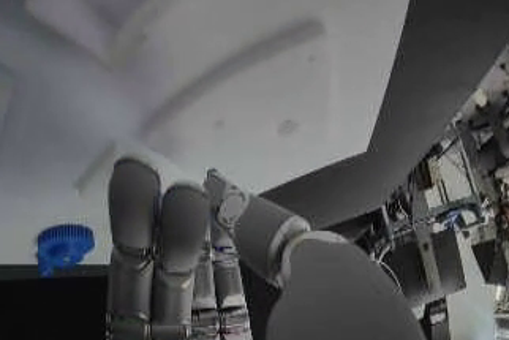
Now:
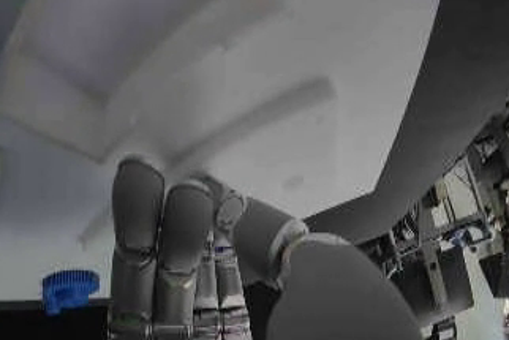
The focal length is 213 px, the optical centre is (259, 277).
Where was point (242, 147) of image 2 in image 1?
[240, 83]
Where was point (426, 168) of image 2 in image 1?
[416, 135]
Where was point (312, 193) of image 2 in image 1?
[306, 146]
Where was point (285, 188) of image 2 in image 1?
[280, 136]
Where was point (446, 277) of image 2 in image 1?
[439, 258]
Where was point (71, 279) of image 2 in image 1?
[67, 233]
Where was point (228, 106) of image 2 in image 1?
[228, 40]
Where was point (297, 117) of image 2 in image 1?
[292, 56]
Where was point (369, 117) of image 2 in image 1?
[359, 65]
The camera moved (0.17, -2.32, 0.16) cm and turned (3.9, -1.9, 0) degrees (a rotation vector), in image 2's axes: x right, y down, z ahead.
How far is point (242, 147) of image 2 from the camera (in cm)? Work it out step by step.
Match in image 1: (240, 83)
Lens distortion: too large to triangulate
Depth ≈ 9.5 cm
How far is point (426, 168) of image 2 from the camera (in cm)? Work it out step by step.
Match in image 1: (416, 135)
Lens distortion: too large to triangulate
Depth ≈ 18.6 cm
